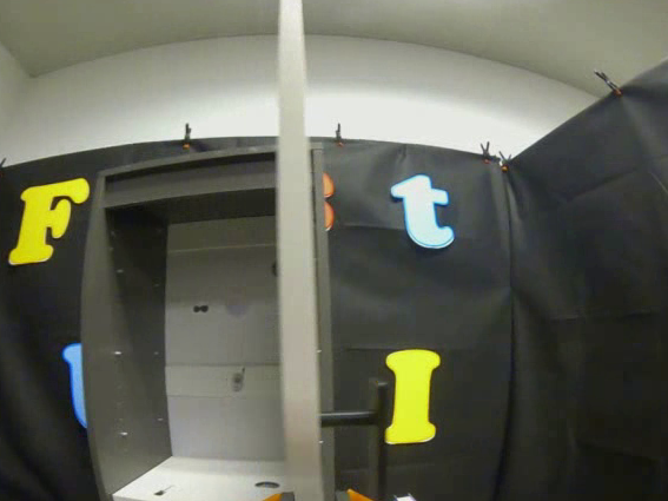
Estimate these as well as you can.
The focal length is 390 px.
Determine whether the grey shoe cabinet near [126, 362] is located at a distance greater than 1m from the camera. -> No.
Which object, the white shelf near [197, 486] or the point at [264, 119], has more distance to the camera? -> The point at [264, 119] lies farther out.
